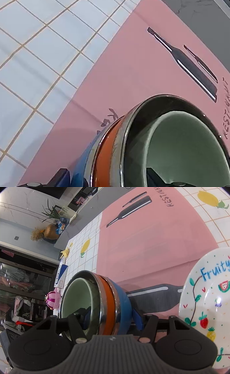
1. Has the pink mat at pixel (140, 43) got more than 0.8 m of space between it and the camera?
no
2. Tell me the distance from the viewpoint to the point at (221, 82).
Around 0.47 m.
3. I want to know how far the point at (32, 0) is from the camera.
The camera is 0.26 m from the point at (32, 0).
